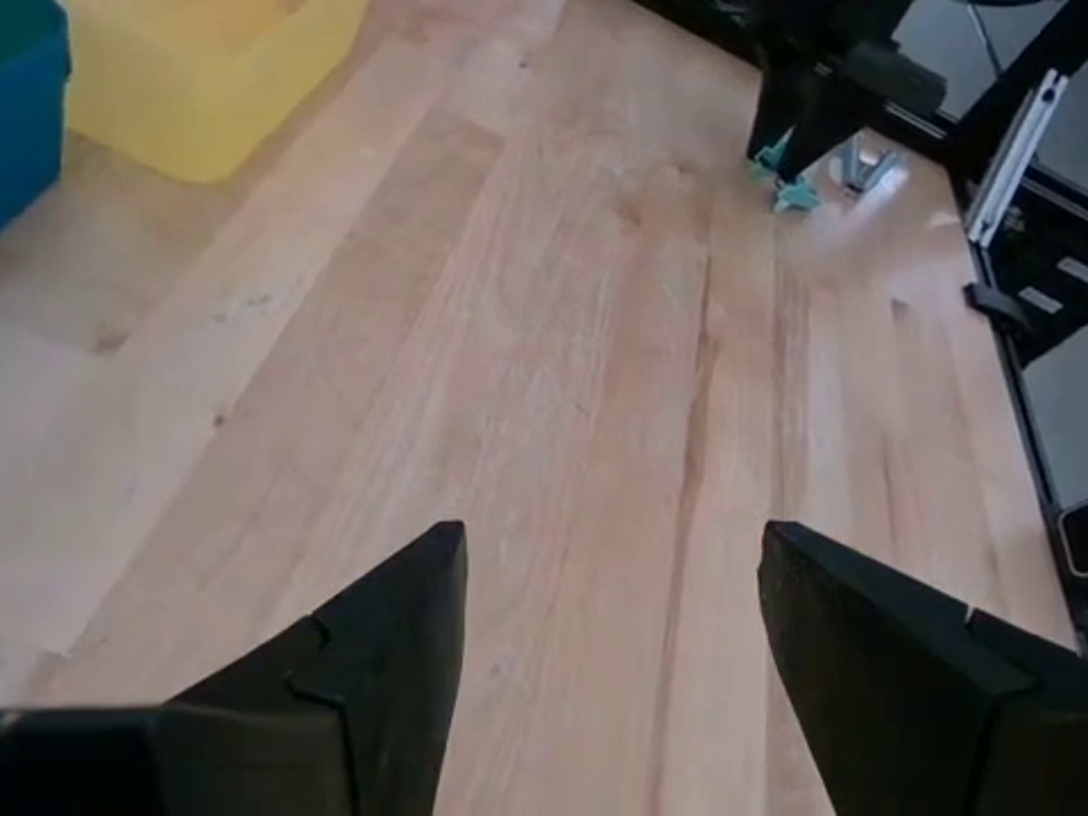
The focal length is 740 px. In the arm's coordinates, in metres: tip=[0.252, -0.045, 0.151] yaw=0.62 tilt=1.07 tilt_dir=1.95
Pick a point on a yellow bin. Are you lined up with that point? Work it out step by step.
Yellow bin: pixel (198, 69)
Going straight down, the gripper lands at: (366, 774)
Error right in the image ≈ -0.115 m
Error up in the image ≈ 0.225 m
Image right, in the arm's axes = (cos(yaw), sin(yaw)) = (cos(0.62), sin(0.62)) = (0.814, 0.581)
Image up, in the arm's axes = (-sin(yaw), cos(yaw)) = (-0.581, 0.814)
Move = error right * image right + error up * image up = -0.115 * (0.814, 0.581) + 0.225 * (-0.581, 0.814) = (-0.224, 0.116) m
New position = tip + move = (0.252, -0.045) + (-0.224, 0.116) = (0.028, 0.071) m
Distance to move = sqrt((-0.224)^2 + 0.116^2) = 0.252 m
Lined up (within 0.02 m)? 0.252 >= 0.02, so no
